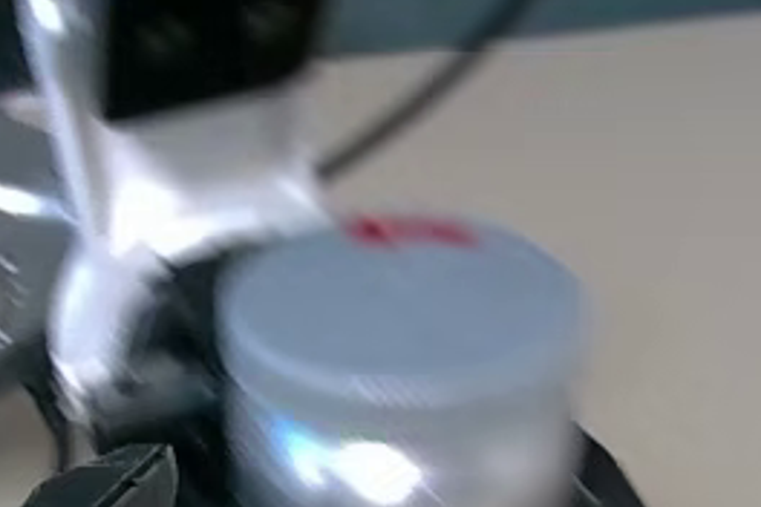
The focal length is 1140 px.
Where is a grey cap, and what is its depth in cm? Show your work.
Location: (396, 318)
Edges: (220, 334), (582, 301)
Apparent size = sqrt((582 - 220)^2 + (334 - 301)^2) = 364 px
Real size: about 5.6 cm
Distance = focal length * real size / apparent size = 1140 * 5.6 / 364 = 17.5 cm
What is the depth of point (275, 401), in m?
0.168
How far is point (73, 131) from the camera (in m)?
0.225
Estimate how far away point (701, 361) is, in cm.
45.2
